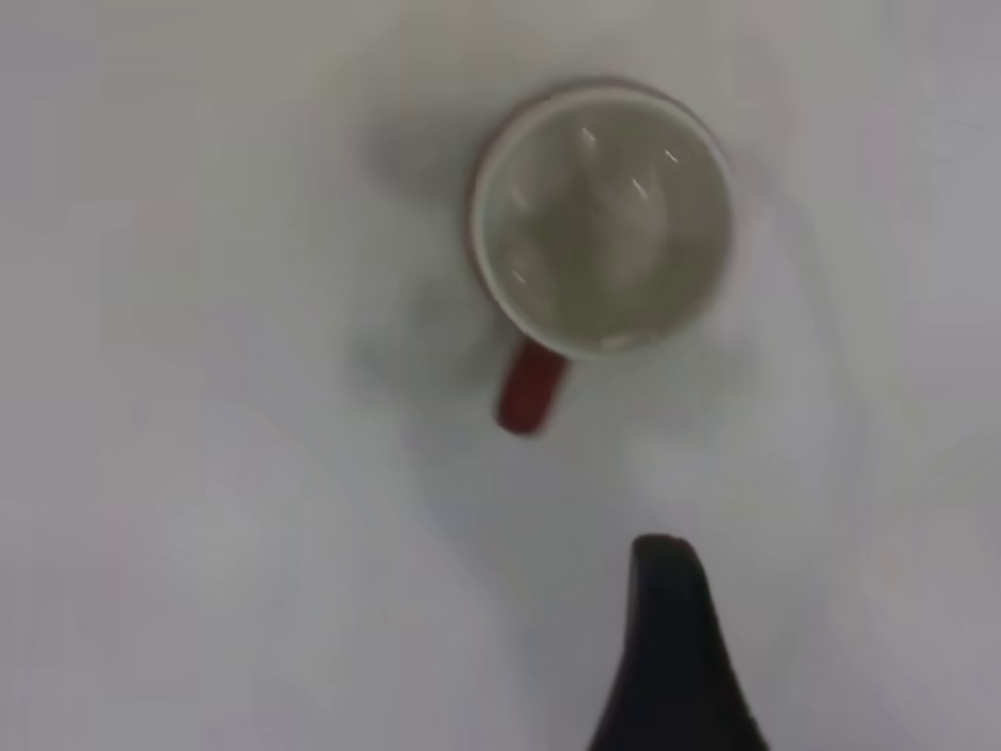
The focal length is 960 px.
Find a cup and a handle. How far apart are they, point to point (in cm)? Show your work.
Cup: pixel (599, 194), depth ≈ 36.3 cm
Handle: pixel (534, 379), depth ≈ 36.9 cm
Difference in the image plane ≈ 7.4 cm
Depth difference = 36.9 - 36.3 = 0.6 cm
Total distance = √(difference in the image plane² + depth difference²) = √(7.4² + 0.6²) = 7.4 cm
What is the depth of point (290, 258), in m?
0.380
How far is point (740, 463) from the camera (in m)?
0.389
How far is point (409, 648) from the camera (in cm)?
40.7
